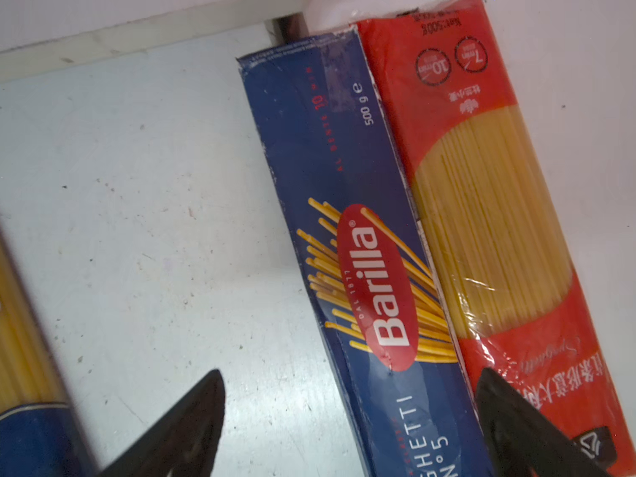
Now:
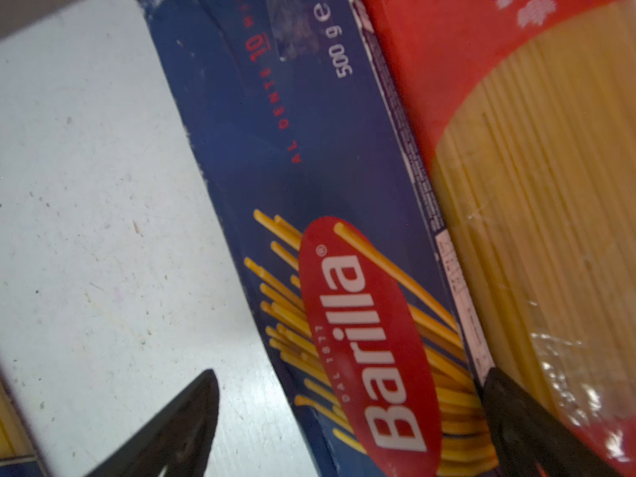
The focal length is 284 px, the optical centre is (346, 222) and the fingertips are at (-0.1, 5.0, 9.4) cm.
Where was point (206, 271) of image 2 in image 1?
[245, 247]
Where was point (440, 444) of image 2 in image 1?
[417, 341]
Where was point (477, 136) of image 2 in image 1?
[438, 168]
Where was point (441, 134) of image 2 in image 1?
[418, 165]
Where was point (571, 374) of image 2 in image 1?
[486, 305]
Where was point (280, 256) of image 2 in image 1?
[325, 227]
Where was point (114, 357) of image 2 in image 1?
[157, 315]
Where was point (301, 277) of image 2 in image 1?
[338, 239]
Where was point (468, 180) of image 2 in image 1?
[432, 192]
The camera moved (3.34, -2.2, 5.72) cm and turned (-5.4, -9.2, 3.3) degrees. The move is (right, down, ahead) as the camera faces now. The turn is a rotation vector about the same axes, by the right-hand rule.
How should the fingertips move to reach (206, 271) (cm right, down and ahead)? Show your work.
In image 1: (245, 247)
Lens distortion: small
Corrected for the turn = (245, 247) rotated by (5.4, 9.2, -3.3) degrees = (295, 224)
Disparity in x = 295 - 206 = 89 px
Pixels from centre = 295 - 346 = -51 px
Depth = (focal length × move right - pixels from centre × move ahead) / disparity = (284 × 3.34 - (-51) × 5.72) / 89 = (948.56 - (-291.72)) / 89 = 1240.28 / 89 = 13.9 cm
Right of the camera ≈ -6.9 cm
Down from the camera ≈ 2.2 cm
From the fingertips = (right, down, depth) - fingertips = (-6.9, 2.2, 13.9) - (-0.1, 5.0, 9.4) = (-6.8, -2.8, 4.5) cm
Between the fingers? no
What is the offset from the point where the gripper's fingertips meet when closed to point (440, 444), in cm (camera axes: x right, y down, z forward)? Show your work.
In image 1: (417, 341)
Lens distortion: small
Corrected for the turn = (417, 341) rotated by (5.4, 9.2, -3.3) degrees = (471, 311)
Disparity in y = 311 - 444 = -133 px
Pixels from centre = 311 - 222 = 89 px
Depth = (focal length × move down - pixels from centre × move ahead) / disparity = (284 × (-2.2) - 89 × 5.72) / (-133) = (-624.8 - 509.08) / (-133) = -1133.88 / (-133) = 8.5 cm
Right of the camera ≈ 2.8 cm
Down from the camera ≈ 6.2 cm
From the fingertips = (right, down, depth) - fingertips = (2.8, 6.2, 8.5) - (-0.1, 5.0, 9.4) = (2.9, 1.2, -0.9) cm
Between the fingers? maybe
